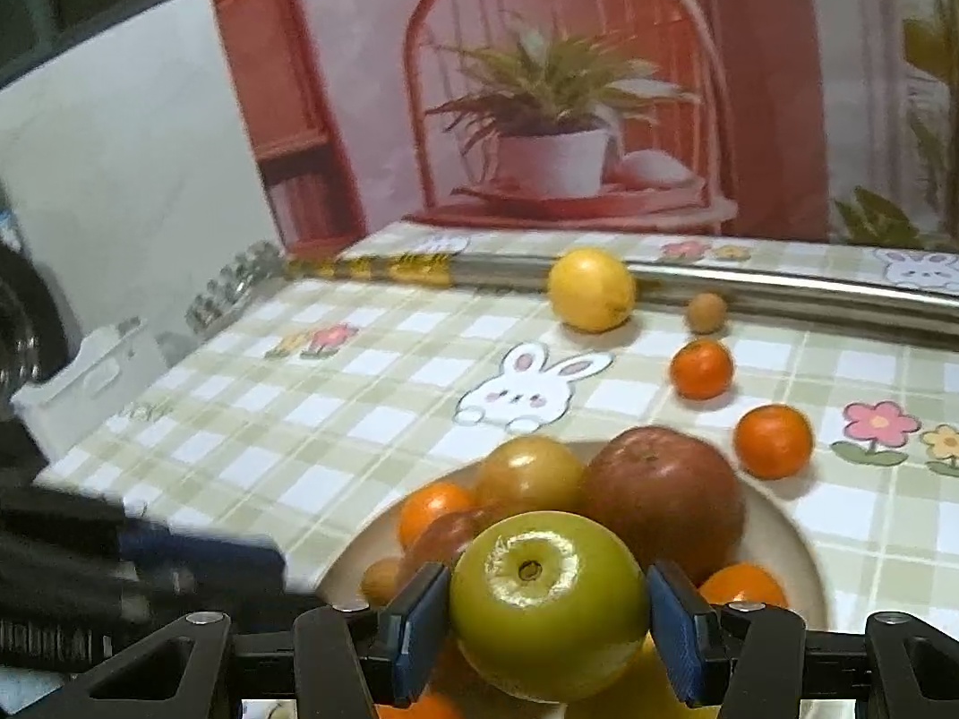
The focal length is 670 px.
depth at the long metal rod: 0.355 m
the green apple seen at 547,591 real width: 0.041 m
